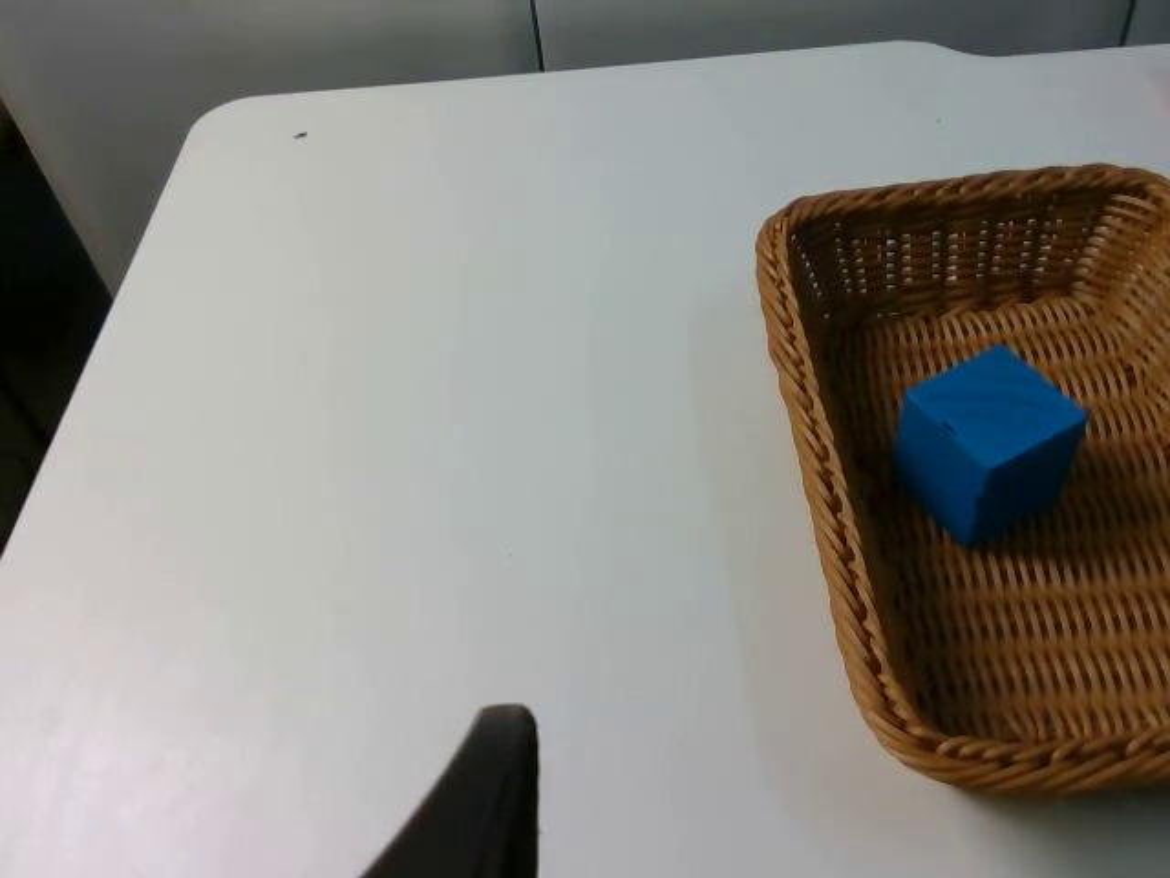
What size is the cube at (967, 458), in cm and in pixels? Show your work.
True span ≈ 7.1 cm
Endpoints: (921, 504), (1047, 379)
Span in the image = √((1047 - 921)² + (504 - 379)²) = 177 px
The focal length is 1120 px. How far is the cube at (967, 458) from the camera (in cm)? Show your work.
Depth = focal length × true span / span in the image = 1120 × 7.1 / 177 = 44.9 cm
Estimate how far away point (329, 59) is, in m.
0.849
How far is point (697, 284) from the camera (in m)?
0.613
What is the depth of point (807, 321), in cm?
51.4
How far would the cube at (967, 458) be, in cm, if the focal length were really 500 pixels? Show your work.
Depth = focal length × true span / span in the image = 500 × 7.1 / 177 = 20.1 cm
